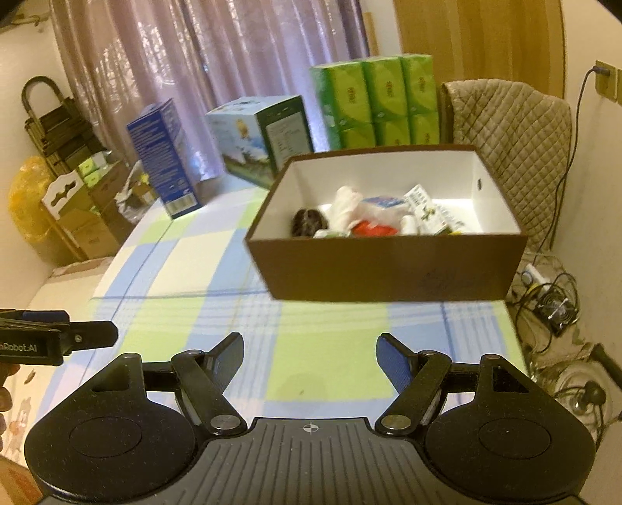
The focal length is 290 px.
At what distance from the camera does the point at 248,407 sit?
0.316m

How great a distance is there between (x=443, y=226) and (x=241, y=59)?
1.414 m

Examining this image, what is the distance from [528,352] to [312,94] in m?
1.463

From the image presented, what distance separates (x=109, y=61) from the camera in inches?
43.02

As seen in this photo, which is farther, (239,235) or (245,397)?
(239,235)

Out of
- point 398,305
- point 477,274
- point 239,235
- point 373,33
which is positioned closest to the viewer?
point 477,274

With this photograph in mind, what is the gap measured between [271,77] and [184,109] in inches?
21.11

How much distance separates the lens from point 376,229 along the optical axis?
1.495ft

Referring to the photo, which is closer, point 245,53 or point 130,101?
point 245,53

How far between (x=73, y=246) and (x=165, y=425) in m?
1.676

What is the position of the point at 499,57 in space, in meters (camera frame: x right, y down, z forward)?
(0.474, -0.536, 0.465)

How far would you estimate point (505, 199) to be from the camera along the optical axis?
0.316 m

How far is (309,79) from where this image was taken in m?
1.272

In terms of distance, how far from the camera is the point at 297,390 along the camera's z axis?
0.322 metres

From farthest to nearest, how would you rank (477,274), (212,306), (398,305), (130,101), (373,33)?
1. (130,101)
2. (373,33)
3. (212,306)
4. (398,305)
5. (477,274)

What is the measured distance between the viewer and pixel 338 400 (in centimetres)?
30.4

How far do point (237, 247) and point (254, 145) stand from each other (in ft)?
0.771

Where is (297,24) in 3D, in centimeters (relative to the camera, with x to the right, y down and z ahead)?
(-6.2, -119.4, 103.9)

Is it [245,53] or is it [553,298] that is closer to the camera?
[553,298]

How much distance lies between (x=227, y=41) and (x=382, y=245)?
149.0 centimetres

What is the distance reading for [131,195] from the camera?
1.138 meters

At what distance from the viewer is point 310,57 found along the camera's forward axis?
1175 mm

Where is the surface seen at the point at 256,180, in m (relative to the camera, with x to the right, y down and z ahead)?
(-0.135, -0.224, 0.692)
